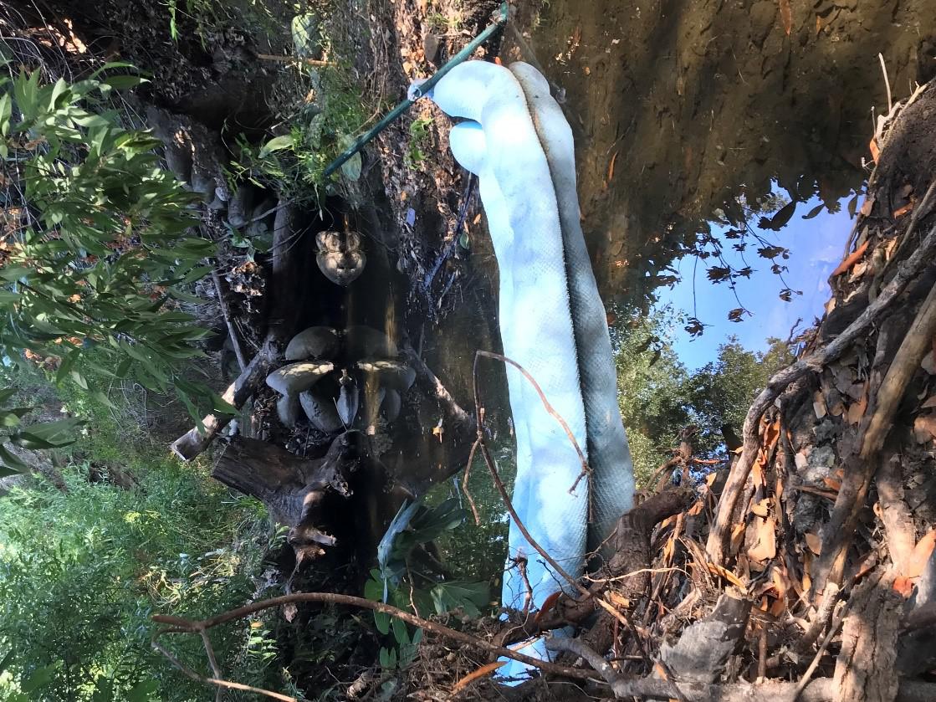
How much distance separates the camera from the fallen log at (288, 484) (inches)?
~110.8in
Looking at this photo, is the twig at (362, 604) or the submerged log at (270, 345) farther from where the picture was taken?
the submerged log
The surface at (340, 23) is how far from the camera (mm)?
~2731mm
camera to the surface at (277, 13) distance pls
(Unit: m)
~2.857m
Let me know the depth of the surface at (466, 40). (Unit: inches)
~94.9in
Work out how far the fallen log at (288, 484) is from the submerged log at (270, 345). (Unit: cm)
~67.8cm
